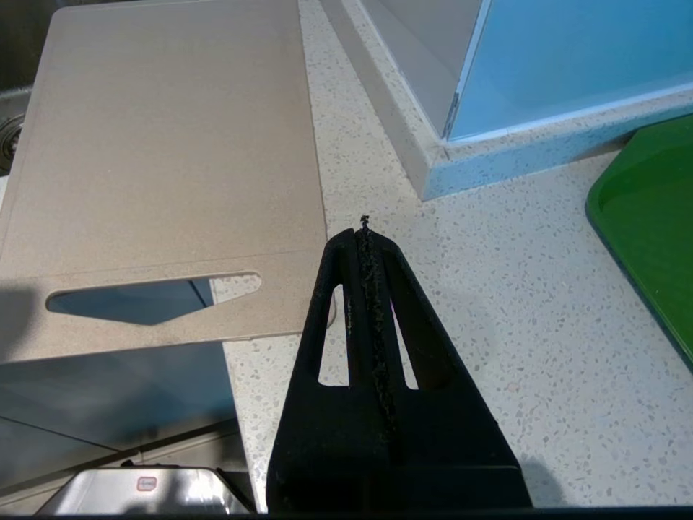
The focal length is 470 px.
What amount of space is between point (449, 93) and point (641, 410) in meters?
0.22

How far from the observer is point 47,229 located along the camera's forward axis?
340 mm

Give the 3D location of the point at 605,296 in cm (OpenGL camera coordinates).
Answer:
(17.2, -2.4, -32.1)

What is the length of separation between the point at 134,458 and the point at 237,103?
3.187 ft

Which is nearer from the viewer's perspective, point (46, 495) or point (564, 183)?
point (564, 183)

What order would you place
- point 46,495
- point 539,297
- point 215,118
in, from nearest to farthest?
point 539,297 → point 215,118 → point 46,495

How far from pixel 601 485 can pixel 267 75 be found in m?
0.39

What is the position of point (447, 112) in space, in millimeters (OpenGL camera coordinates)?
(65, 97, -311)

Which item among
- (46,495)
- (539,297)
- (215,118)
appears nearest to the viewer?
(539,297)

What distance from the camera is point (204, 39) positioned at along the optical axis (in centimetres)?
43.6

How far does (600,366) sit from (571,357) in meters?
0.02

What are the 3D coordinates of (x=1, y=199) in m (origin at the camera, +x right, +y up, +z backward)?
(-0.287, 0.050, -0.365)

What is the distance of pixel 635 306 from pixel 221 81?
1.216 ft

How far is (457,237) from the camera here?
343mm

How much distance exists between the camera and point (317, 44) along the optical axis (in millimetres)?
440

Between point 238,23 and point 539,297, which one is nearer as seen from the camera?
point 539,297

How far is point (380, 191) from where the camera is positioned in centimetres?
36.1

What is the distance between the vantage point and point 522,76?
0.30m

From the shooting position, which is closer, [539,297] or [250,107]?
[539,297]

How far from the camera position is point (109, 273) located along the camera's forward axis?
0.32 m

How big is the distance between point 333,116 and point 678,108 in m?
0.26

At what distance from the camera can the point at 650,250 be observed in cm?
33.8

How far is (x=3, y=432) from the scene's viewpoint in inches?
25.06
